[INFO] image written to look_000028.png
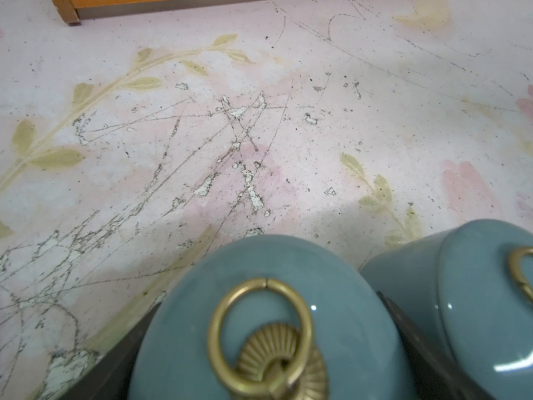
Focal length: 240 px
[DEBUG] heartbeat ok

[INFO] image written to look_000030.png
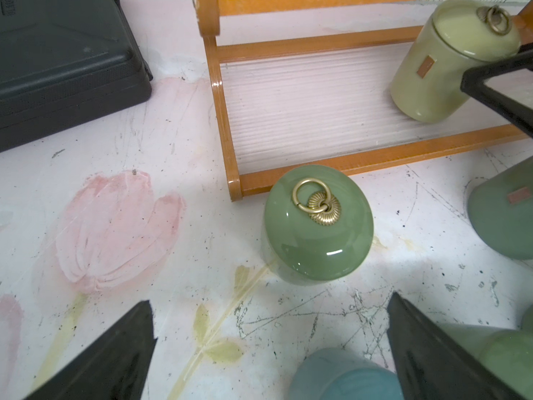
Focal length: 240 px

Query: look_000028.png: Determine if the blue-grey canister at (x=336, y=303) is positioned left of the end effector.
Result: No.
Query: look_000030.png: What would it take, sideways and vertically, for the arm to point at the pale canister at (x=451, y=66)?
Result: 164mm right, 71mm up.
